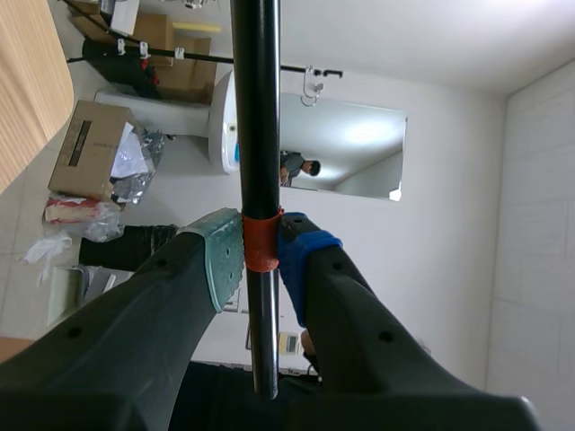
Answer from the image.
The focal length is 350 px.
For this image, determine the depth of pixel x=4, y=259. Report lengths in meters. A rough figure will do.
The camera is 1.34 m from pixel x=4, y=259.
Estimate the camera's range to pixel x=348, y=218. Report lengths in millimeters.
Pixel x=348, y=218 sits about 2278 mm away.
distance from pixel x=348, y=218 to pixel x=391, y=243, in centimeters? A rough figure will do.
33 cm
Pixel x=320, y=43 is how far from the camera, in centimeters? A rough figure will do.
It's 203 cm away.
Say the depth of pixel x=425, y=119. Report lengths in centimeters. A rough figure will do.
231 cm, roughly.
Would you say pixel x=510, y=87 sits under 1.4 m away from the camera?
nope
